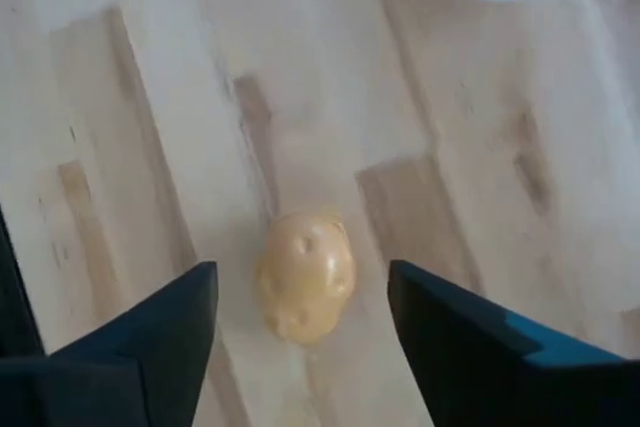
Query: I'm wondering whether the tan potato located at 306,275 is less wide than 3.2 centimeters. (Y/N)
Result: N.
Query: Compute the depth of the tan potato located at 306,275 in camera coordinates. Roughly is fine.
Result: ~17 centimeters.
